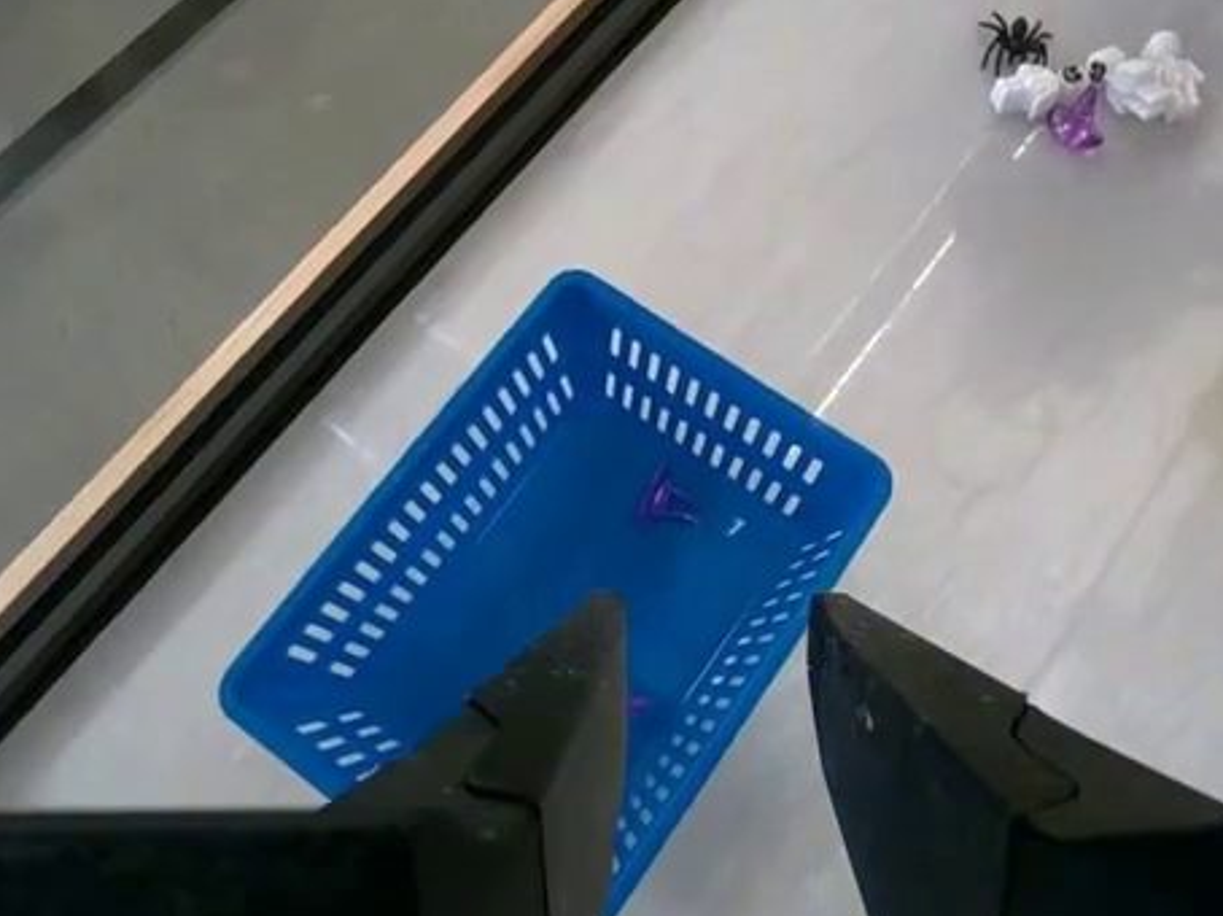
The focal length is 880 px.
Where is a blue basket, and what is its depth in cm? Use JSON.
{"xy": [499, 526], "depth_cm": 28.7}
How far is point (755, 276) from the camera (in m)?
0.317
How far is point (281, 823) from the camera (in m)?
0.036
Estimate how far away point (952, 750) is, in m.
0.067
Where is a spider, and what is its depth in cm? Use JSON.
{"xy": [1019, 39], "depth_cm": 34.3}
